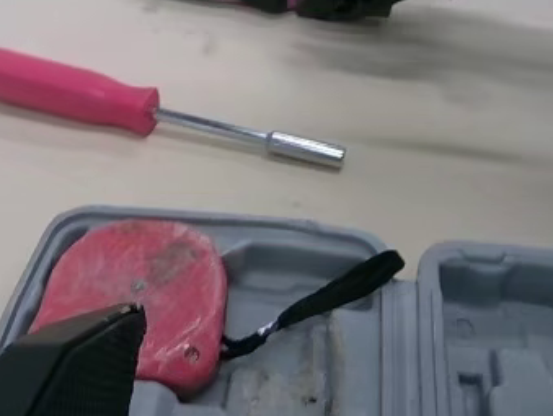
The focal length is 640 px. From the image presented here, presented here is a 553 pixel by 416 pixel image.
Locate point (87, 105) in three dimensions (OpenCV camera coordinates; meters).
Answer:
(-0.086, -0.046, 0.301)

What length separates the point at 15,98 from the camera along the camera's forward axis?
309 millimetres

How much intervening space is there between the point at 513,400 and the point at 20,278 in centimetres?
17.7

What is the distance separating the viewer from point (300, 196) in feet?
0.881

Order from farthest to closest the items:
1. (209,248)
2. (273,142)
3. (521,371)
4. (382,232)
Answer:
1. (273,142)
2. (382,232)
3. (209,248)
4. (521,371)

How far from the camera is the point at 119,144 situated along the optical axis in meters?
0.294

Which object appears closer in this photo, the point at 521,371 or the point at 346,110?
the point at 521,371

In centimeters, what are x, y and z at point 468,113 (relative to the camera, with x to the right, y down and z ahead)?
(9.3, -4.5, 30.9)

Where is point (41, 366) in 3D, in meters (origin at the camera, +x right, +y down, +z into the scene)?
(-0.026, 0.017, 0.070)

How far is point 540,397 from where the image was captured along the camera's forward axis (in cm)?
18.3

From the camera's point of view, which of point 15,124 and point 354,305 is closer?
point 354,305

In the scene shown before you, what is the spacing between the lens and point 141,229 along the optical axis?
22.5 centimetres

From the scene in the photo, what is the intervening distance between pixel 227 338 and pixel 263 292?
0.085 ft

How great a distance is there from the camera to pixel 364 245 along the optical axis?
22.4 centimetres

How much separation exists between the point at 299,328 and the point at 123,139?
0.445 feet

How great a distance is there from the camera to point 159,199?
0.268 m

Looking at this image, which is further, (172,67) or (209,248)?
(172,67)

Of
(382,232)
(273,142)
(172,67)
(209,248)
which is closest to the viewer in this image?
(209,248)

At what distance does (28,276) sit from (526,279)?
168 millimetres

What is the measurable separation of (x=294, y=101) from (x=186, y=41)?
0.080 meters

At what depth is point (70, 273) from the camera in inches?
8.37

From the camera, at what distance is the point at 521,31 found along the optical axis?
0.363 m

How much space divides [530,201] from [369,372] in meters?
0.121
